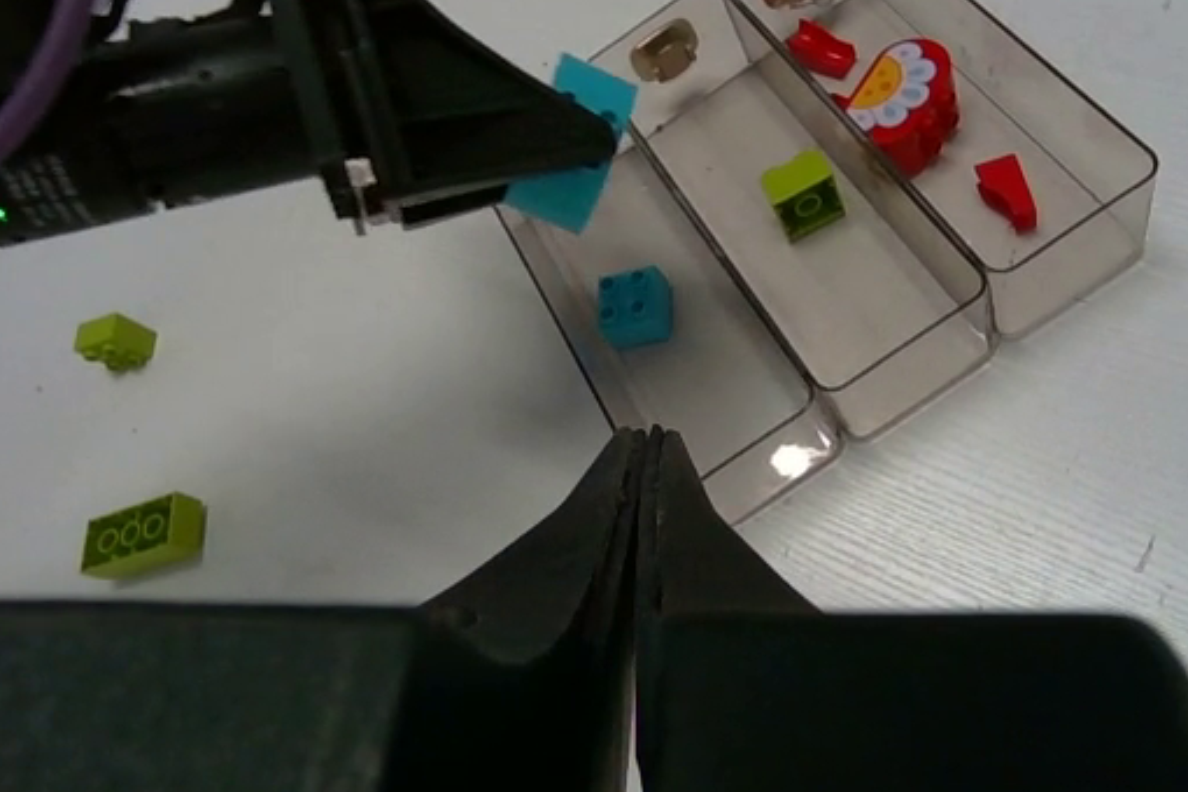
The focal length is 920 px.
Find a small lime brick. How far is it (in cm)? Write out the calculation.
Location: (145, 536)
Edge pixels: (83, 557), (202, 519)
Apparent size = √((202 - 83)² + (557 - 519)²) = 125 px
Real size ≈ 7.2 cm
Distance = focal length · real size / apparent size = 920 · 7.2 / 125 = 53.0 cm
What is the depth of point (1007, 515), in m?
0.367
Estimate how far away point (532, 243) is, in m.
0.515
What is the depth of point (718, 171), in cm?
49.0
